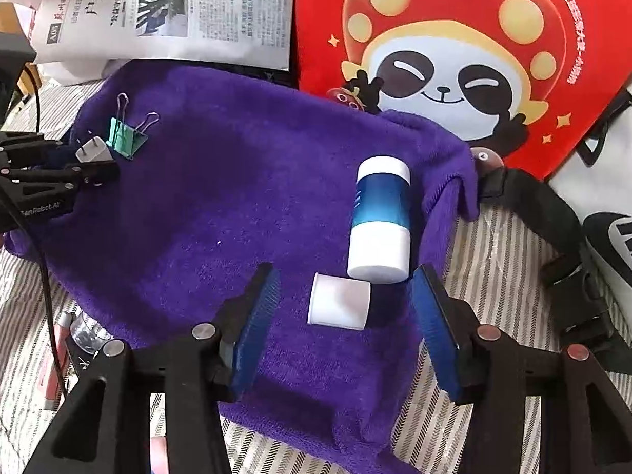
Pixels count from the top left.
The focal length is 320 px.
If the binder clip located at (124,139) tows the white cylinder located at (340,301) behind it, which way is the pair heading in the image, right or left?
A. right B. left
B. left
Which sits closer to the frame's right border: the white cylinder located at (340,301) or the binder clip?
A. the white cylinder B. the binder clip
A. the white cylinder
